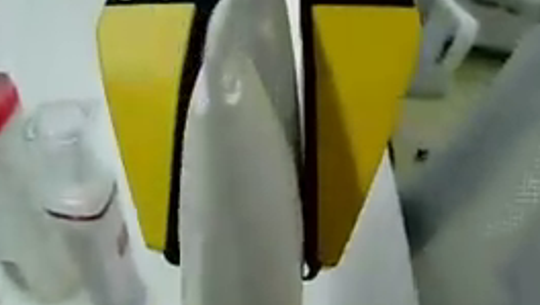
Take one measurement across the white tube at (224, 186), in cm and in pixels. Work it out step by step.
True size ≈ 2.0 cm
Endpoints: (183, 188), (297, 183)
Apparent size = √((297 - 183)² + (188 - 183)²) = 114 px
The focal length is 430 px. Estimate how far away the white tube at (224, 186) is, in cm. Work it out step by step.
Depth = focal length · true size / apparent size = 430 · 2.0 / 114 = 7.5 cm
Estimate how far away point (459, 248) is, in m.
0.245
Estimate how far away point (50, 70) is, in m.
0.435
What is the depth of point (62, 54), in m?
0.463
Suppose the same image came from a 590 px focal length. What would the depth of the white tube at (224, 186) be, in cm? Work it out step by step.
Depth = focal length · true size / apparent size = 590 · 2.0 / 114 = 10.4 cm
